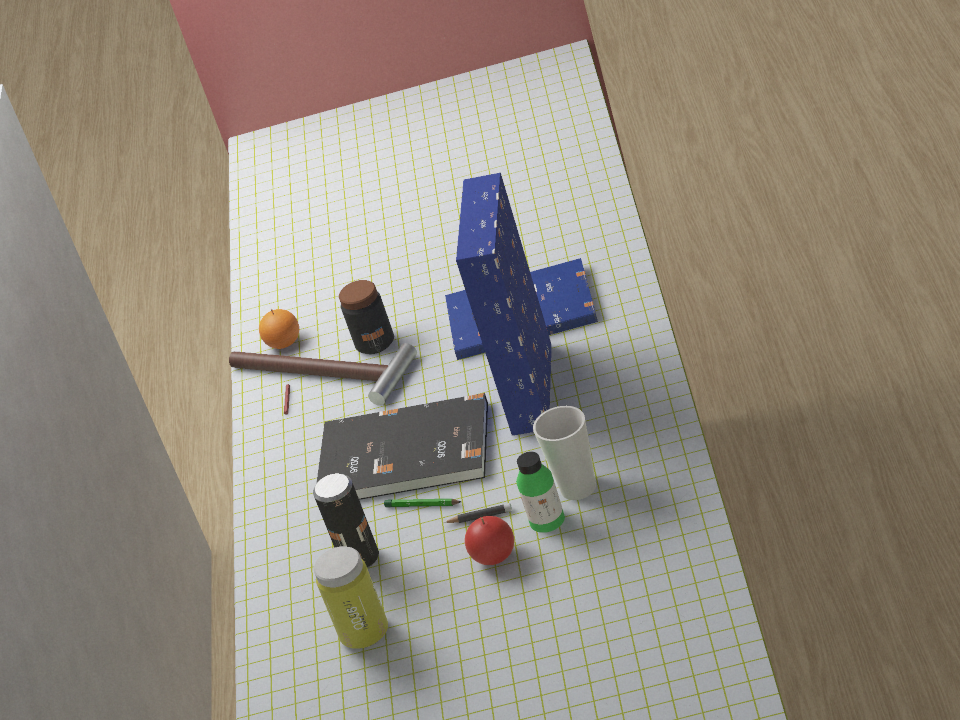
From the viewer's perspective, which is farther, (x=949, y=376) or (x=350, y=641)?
(x=949, y=376)

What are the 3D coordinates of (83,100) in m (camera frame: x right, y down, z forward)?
(-1.115, -0.730, 6.153)

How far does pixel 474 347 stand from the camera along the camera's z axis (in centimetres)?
318.7

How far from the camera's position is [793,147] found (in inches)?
199.87

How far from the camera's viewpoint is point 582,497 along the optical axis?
113.68 inches

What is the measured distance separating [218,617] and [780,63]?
6.766 feet

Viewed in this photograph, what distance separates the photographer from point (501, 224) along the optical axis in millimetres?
2922

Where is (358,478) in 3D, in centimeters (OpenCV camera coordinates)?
(-16.7, 16.3, 300.9)

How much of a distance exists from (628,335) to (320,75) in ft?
3.152

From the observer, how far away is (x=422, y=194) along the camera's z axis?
11.722ft

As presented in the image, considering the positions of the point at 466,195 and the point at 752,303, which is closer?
the point at 466,195

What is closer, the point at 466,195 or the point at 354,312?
the point at 466,195

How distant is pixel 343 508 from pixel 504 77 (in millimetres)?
1216

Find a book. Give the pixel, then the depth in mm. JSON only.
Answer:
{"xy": [408, 446], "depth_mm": 3037}

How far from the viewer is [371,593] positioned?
8.976 ft

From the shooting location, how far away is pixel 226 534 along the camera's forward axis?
4.494m

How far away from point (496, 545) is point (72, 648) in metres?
0.850

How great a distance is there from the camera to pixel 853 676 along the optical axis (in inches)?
148.30

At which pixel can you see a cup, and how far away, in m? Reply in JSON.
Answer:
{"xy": [567, 450], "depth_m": 2.827}
